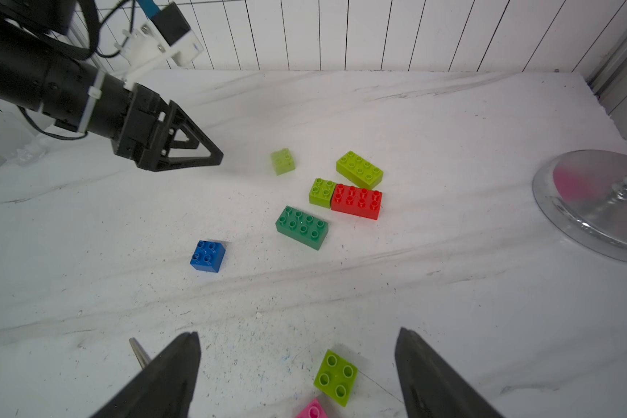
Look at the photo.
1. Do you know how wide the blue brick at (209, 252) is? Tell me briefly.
Maybe 0.035 m.
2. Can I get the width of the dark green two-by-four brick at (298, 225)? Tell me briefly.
Best guess: 0.034 m.
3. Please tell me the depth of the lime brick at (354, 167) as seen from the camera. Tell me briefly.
Approximately 0.365 m.
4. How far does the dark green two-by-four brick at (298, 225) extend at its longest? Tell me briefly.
I'd put the dark green two-by-four brick at (298, 225) at 0.066 m.
